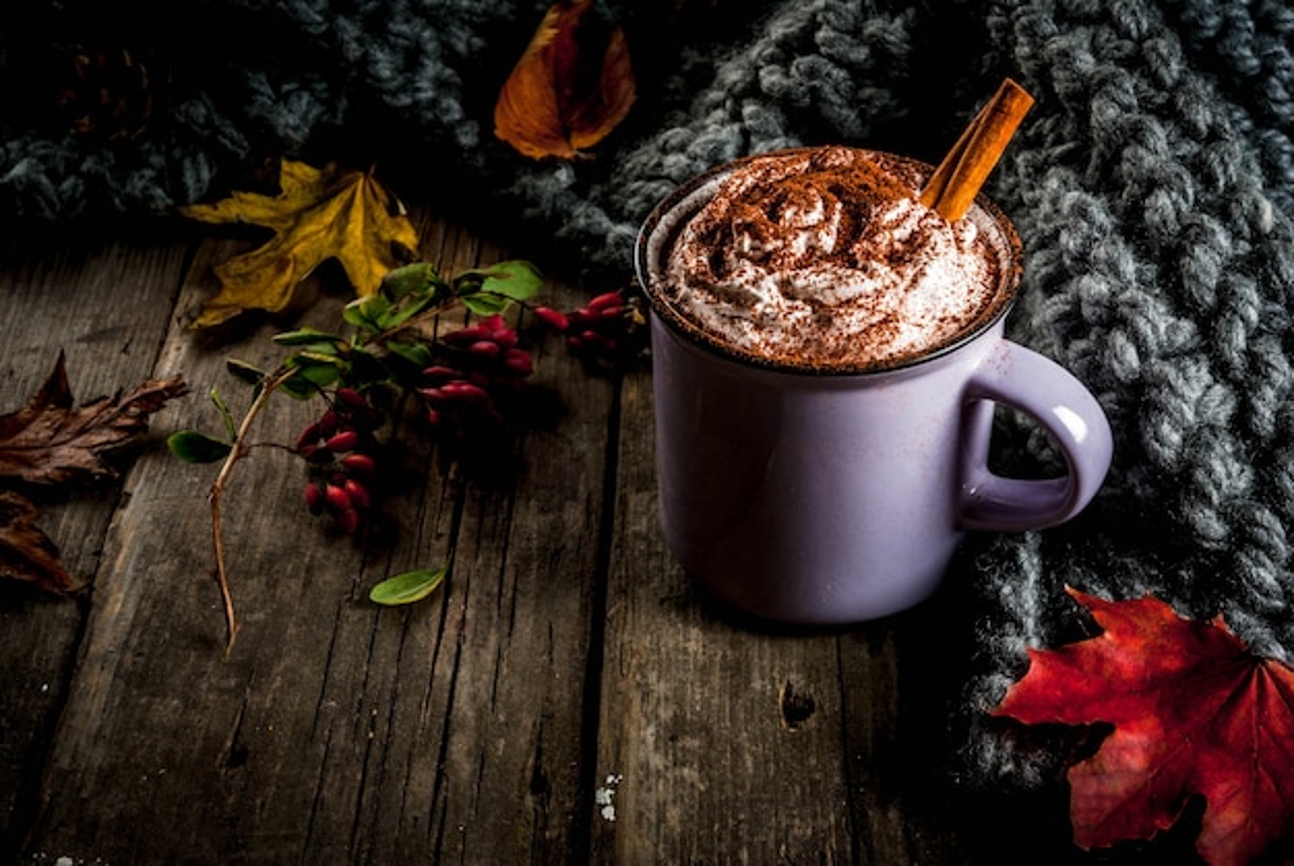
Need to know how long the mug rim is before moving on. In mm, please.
79 millimeters
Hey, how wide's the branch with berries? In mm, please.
73 millimeters
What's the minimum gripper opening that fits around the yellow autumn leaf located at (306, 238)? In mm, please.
55 millimeters
